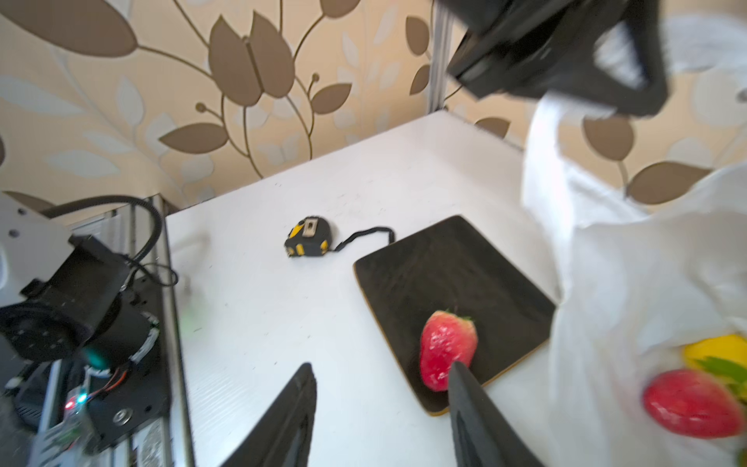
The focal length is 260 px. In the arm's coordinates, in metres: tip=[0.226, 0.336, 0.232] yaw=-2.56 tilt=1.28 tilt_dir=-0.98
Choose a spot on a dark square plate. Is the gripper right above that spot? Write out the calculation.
Dark square plate: at (439, 269)
Where the gripper would land: (384, 464)
Gap right in the picture ≈ 0.083 m
Gap up in the picture ≈ 0.195 m
Picture right, in the arm's axes = (cos(yaw), sin(yaw)) = (cos(-2.56), sin(-2.56)) = (-0.836, -0.549)
Picture up, in the arm's axes = (-sin(yaw), cos(yaw)) = (0.549, -0.836)
Move = gap right × picture right + gap up × picture up = 0.083 × (-0.836, -0.549) + 0.195 × (0.549, -0.836) = (0.038, -0.209) m
Target = tip + move = (0.226, 0.336) + (0.038, -0.209) = (0.264, 0.127) m
Length of the move = √(0.038² + (-0.209)²) = 0.212 m
Lined up (within 0.02 m)? 0.212 ≥ 0.02, so no
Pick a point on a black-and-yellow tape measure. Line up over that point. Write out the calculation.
Black-and-yellow tape measure: at (309, 237)
Where the gripper would land: (384, 464)
Gap right in the picture ≈ -0.109 m
Gap up in the picture ≈ 0.244 m
Picture right, in the arm's axes = (cos(yaw), sin(yaw)) = (cos(-2.56), sin(-2.56)) = (-0.836, -0.549)
Picture up, in the arm's axes = (-sin(yaw), cos(yaw)) = (0.549, -0.836)
Move = gap right × picture right + gap up × picture up = -0.109 × (-0.836, -0.549) + 0.244 × (0.549, -0.836) = (0.225, -0.144) m
Target = tip + move = (0.226, 0.336) + (0.225, -0.144) = (0.451, 0.192) m
Length of the move = √(0.225² + (-0.144)²) = 0.267 m
Lined up before the move (within 0.02 m)? 0.267 ≥ 0.02, so no
